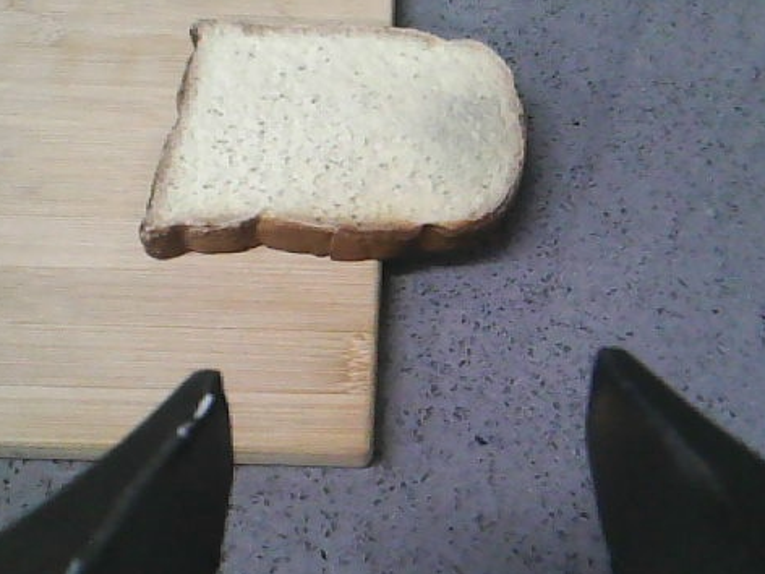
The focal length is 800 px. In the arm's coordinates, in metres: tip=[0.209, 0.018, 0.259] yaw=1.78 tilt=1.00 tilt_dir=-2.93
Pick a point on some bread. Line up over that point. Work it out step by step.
Bread: pixel (349, 143)
Going straight down, the gripper lands: below the picture
Offset right in the picture ≈ -0.026 m
Offset up in the picture ≈ 0.158 m
Picture right, in the arm's axes = (cos(yaw), sin(yaw)) = (cos(1.78), sin(1.78)) = (-0.208, 0.978)
Picture up, in the arm's axes = (-sin(yaw), cos(yaw)) = (-0.978, -0.208)
Move = offset right × picture right + offset up × picture up = -0.026 × (-0.208, 0.978) + 0.158 × (-0.978, -0.208) = (-0.149, -0.058) m
New position = tip + move = (0.209, 0.018) + (-0.149, -0.058) = (0.060, -0.040) m
Length of the move = √((-0.149)² + (-0.058)²) = 0.160 m
Already lined up (within 0.02 m)? 0.160 ≥ 0.02, so no
